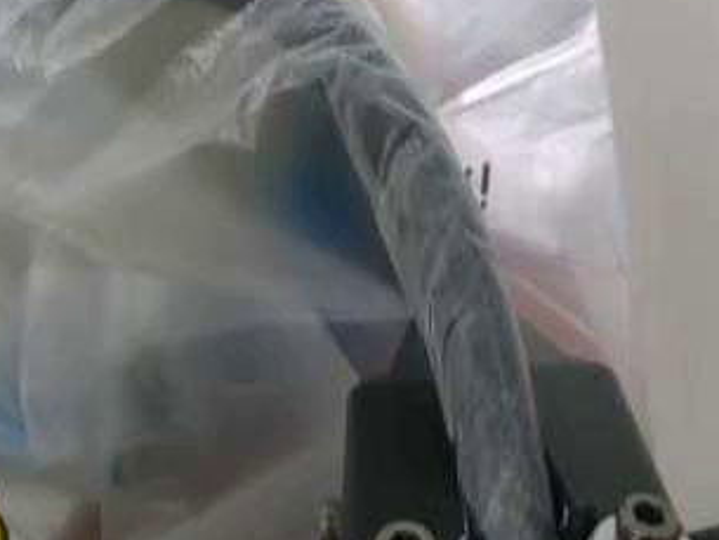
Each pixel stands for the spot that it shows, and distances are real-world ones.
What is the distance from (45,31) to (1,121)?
18 millimetres

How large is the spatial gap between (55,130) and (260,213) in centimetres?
4.0

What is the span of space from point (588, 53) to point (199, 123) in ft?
0.675

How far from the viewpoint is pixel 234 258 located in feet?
0.477

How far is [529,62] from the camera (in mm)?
306

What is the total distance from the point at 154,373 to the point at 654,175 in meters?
0.349

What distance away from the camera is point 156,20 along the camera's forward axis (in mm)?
132

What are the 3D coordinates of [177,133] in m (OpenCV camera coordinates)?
(-0.032, -0.018, 0.136)

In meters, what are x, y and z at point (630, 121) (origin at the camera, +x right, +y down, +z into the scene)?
(0.151, -0.061, 0.423)

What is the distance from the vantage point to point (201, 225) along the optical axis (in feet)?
0.472

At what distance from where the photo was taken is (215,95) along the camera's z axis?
0.428 feet

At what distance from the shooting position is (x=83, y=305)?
158 millimetres

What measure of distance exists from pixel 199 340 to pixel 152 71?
4.2cm

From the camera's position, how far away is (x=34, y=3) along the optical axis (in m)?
0.139

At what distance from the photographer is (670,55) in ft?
1.343

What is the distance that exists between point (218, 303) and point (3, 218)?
1.79 inches

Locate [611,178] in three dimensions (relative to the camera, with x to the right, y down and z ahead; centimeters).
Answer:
(9.7, -2.6, 29.3)

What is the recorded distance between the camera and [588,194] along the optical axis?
0.296m
